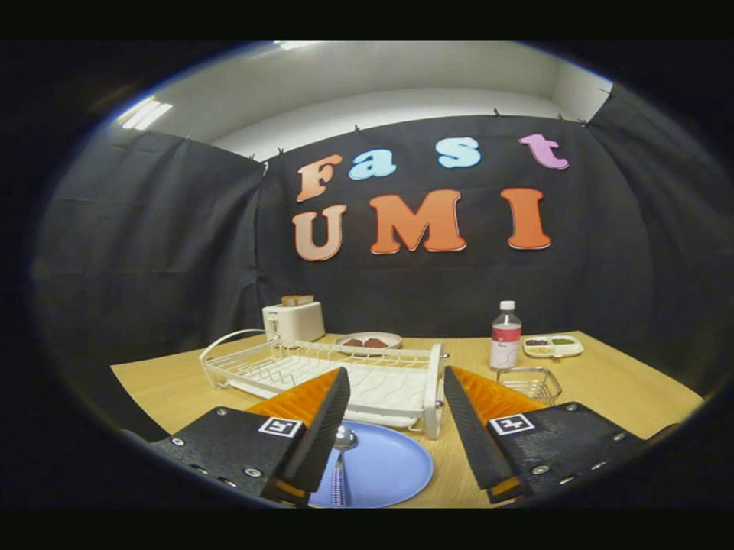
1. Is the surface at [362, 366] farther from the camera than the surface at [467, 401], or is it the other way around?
surface at [362, 366]
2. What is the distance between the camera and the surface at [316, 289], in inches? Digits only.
40.1
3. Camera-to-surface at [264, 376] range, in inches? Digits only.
17.7
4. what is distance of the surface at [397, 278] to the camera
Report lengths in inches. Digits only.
34.3
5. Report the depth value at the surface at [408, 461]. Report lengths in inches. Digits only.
7.5
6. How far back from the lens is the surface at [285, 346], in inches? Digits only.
26.3
